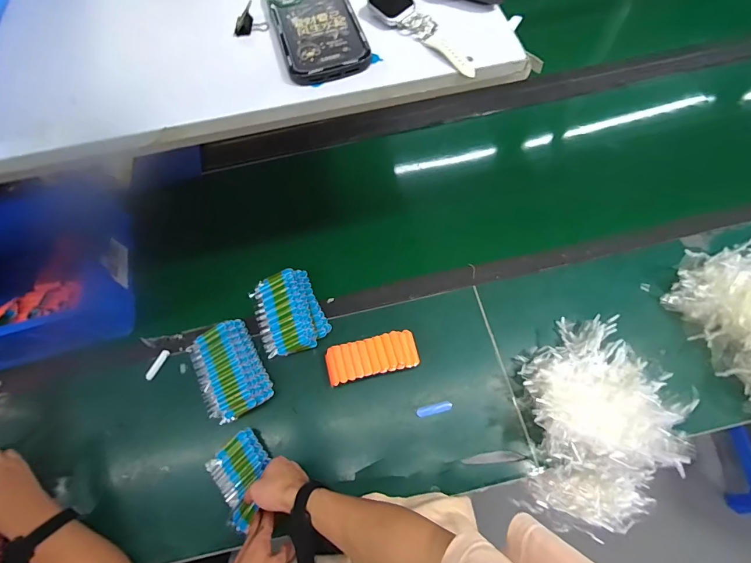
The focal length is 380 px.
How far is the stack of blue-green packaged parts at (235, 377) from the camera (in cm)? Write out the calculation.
Endpoints: (208, 329), (247, 412)
Physical span ≈ 16.7 cm
Span in the image = √((247 - 208)² + (412 - 329)²) = 92 px
Depth = focal length · physical span / span in the image = 380 · 16.7 / 92 = 69.0 cm
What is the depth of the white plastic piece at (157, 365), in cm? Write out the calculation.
Endpoints: (168, 350), (146, 380)
Physical span ≈ 7.1 cm
Span in the image = √((168 - 146)² + (380 - 350)²) = 37 px
Depth = focal length · physical span / span in the image = 380 · 7.1 / 37 = 72.9 cm
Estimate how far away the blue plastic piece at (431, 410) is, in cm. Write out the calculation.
Endpoints: (415, 414), (452, 405)
Physical span ≈ 6.7 cm
Span in the image = √((452 - 415)² + (414 - 405)²) = 38 px
Depth = focal length · physical span / span in the image = 380 · 6.7 / 38 = 67.0 cm
